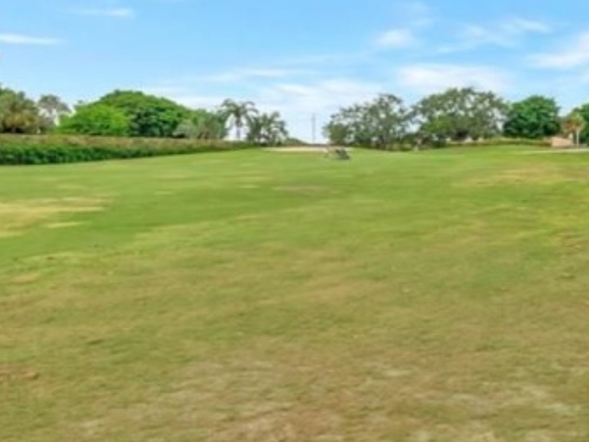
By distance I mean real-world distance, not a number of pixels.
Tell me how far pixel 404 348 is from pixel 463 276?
293 centimetres

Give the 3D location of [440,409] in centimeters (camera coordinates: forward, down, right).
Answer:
(471, 125, 99)

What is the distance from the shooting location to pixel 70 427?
4.99 metres

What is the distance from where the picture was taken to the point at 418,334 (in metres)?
6.51

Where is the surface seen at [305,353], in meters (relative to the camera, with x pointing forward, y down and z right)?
(6.20, 1.09, 0.16)

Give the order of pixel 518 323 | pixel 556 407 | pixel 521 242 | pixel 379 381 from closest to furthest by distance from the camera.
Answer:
pixel 556 407, pixel 379 381, pixel 518 323, pixel 521 242

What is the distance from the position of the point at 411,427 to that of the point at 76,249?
28.2 ft

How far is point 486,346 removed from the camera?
5977 millimetres

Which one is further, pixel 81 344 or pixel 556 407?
pixel 81 344

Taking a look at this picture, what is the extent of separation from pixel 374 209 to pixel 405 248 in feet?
15.6

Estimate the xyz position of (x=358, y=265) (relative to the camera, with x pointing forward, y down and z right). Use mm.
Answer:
(9774, 601, 926)

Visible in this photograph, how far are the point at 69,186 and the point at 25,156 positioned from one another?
4474 cm

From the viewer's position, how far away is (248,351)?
636cm

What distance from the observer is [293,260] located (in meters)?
10.4

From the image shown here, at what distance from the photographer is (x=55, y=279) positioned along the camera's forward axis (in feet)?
32.4

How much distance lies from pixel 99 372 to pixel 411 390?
2.42 m

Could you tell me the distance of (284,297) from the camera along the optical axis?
826cm

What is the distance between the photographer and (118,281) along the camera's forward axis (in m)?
9.58

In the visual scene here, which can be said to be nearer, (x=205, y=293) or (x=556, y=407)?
(x=556, y=407)

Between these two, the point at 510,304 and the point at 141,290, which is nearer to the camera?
the point at 510,304

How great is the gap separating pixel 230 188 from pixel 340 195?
4.38m

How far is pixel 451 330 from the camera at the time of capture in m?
6.54

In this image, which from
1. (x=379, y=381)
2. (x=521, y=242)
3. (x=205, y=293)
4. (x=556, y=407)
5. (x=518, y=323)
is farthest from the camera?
(x=521, y=242)
